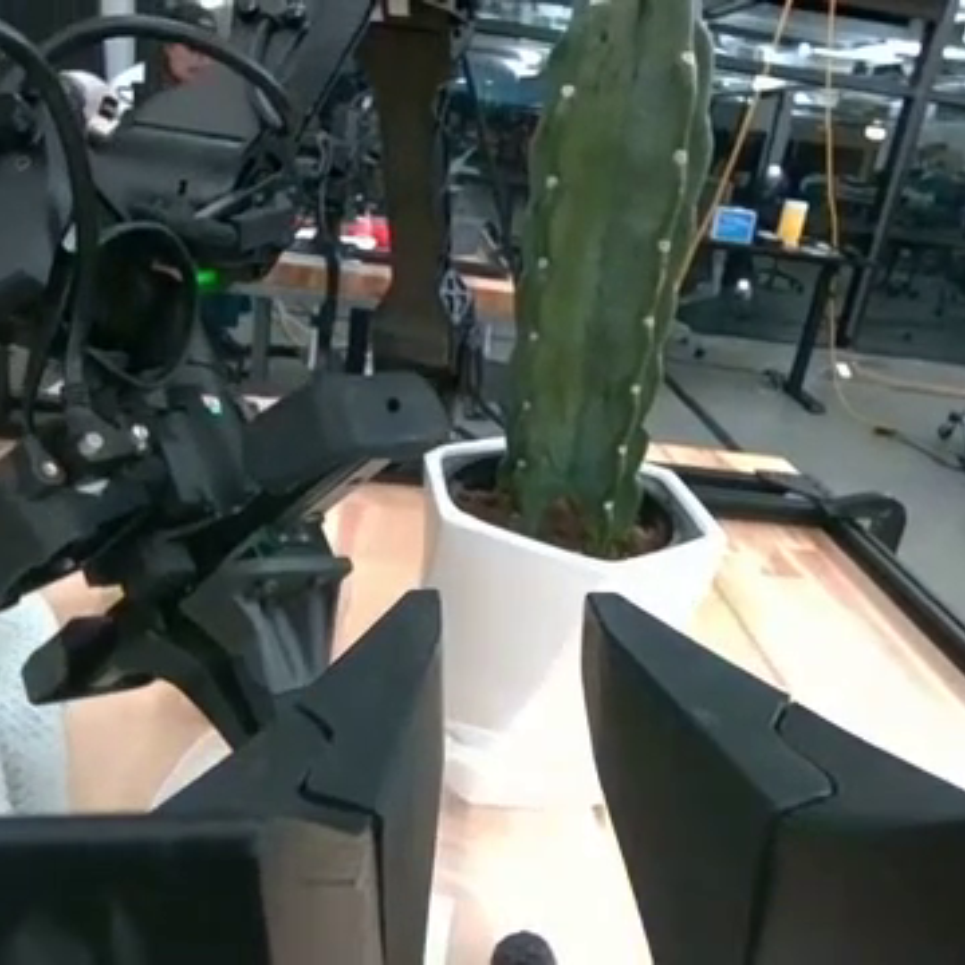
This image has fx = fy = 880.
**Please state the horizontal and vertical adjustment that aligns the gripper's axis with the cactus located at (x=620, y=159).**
53 mm to the right; 54 mm up

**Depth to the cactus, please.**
327 mm

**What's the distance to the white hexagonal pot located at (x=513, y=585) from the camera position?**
362 mm

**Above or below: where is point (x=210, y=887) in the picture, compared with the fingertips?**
below

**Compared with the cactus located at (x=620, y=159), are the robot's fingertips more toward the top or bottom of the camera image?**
bottom

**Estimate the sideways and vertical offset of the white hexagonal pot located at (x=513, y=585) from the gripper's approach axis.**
15 mm to the right; 112 mm down

